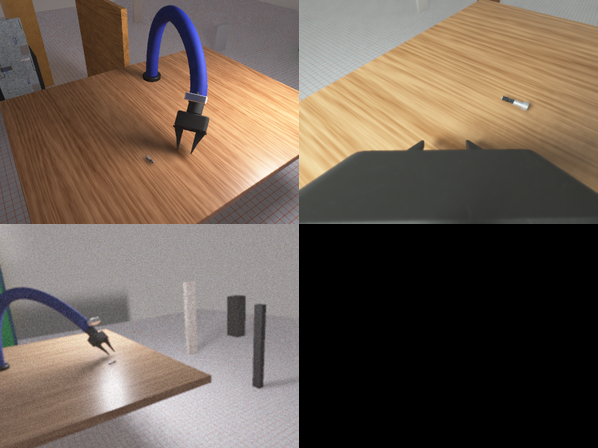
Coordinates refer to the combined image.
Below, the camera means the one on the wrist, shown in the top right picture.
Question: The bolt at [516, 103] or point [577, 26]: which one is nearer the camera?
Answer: The bolt at [516, 103].

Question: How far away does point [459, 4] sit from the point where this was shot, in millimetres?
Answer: About 2219mm.

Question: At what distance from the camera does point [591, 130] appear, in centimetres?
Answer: About 19.4cm.

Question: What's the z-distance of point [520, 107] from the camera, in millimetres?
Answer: About 210mm.

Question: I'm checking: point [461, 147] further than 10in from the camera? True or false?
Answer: False.

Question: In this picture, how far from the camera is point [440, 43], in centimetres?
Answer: About 31.7cm.

